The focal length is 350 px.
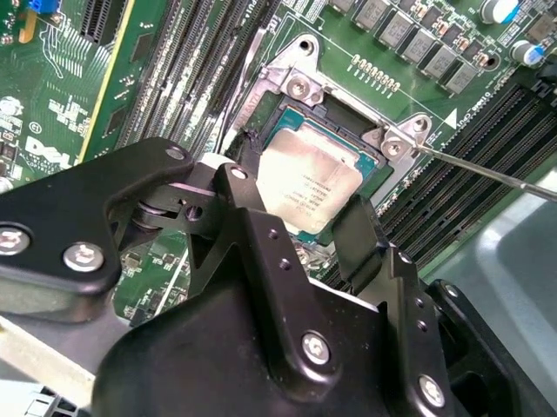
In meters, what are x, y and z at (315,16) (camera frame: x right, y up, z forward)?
(0.014, 0.068, 0.122)

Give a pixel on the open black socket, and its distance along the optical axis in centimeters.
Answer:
(344,127), 14.3 centimeters

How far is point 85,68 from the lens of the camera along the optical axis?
135 millimetres

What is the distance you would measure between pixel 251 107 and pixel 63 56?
0.08m

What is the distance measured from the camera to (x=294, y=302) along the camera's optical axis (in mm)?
71

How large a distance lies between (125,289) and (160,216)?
0.12 m

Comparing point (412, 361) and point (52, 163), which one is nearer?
point (412, 361)

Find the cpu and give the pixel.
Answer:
(310, 177)

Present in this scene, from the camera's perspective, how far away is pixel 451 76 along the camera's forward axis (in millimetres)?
126

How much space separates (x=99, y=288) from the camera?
6.0 centimetres

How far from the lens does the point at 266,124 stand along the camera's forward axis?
5.61 inches

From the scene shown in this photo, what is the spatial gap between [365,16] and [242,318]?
0.11 metres

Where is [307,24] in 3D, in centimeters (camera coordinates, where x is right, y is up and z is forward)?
(1.1, 6.6, 12.4)

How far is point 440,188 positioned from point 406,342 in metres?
0.10

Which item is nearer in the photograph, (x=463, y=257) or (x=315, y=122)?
(x=315, y=122)

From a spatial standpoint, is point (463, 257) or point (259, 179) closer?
point (259, 179)

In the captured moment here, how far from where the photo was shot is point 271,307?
6.8 cm

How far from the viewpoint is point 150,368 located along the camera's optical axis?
0.05m

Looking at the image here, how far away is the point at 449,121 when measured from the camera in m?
0.14
